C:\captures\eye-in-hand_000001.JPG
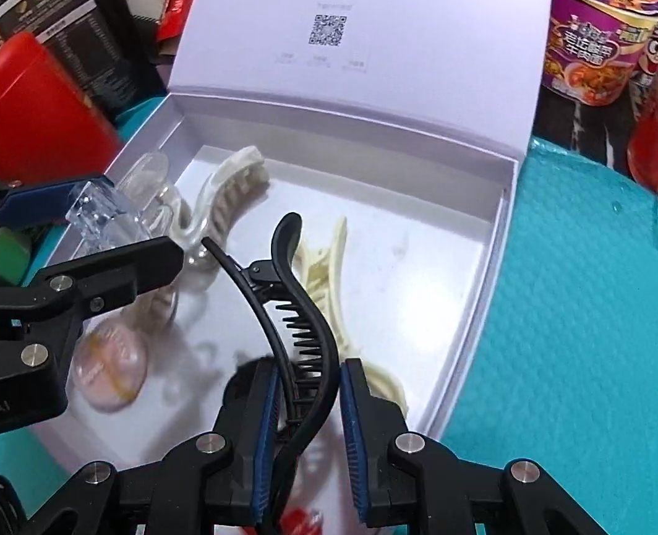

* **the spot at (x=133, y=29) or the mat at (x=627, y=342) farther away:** the spot at (x=133, y=29)
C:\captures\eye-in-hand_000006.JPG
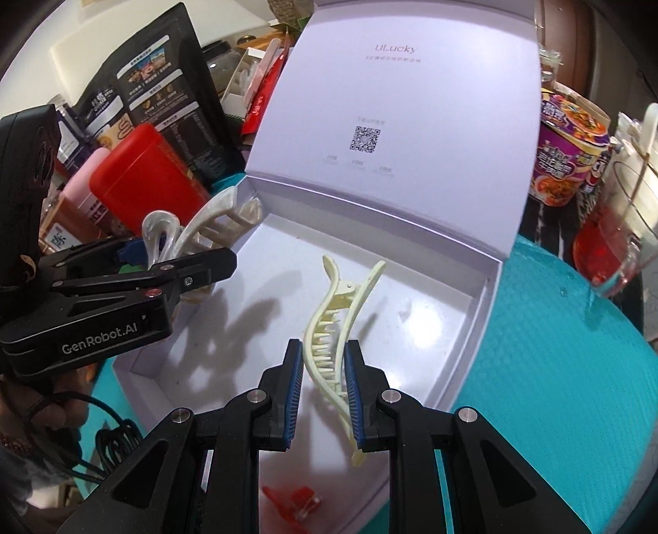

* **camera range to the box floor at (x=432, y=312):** 17.5 centimeters
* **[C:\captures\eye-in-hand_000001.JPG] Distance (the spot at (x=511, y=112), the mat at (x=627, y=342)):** 13.8 centimeters
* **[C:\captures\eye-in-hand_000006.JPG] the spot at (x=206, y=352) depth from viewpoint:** 20.5 centimeters
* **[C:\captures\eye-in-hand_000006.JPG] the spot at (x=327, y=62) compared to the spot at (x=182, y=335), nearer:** the spot at (x=327, y=62)
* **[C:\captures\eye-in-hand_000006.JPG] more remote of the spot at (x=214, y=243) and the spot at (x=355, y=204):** the spot at (x=355, y=204)
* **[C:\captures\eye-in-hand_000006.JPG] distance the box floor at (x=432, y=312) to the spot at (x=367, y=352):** 5.6 centimeters
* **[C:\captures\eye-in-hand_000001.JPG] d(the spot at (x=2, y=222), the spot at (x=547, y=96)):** 37.4 centimeters
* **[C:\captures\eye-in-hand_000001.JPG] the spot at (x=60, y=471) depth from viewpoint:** 18.2 centimeters
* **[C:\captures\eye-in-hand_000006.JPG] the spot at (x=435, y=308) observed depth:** 17.5 centimeters
